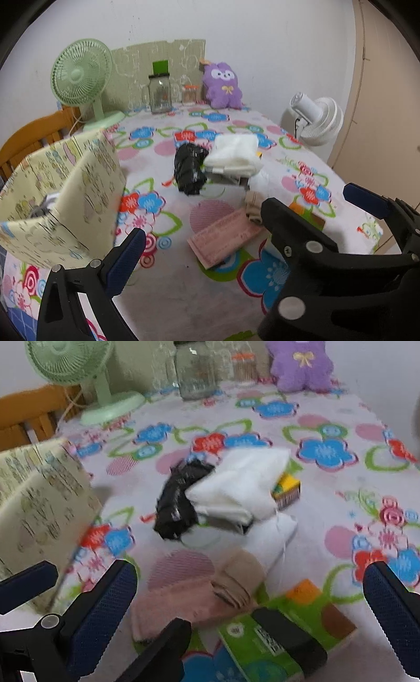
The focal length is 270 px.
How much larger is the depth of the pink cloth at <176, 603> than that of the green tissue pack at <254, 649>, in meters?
0.052 m
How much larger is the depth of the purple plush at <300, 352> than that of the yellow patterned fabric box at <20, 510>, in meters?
0.282 m
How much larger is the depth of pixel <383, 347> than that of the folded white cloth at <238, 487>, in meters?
0.304 m
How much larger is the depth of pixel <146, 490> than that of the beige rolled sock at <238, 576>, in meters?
0.143 m
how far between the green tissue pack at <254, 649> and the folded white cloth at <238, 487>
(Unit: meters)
0.121 m
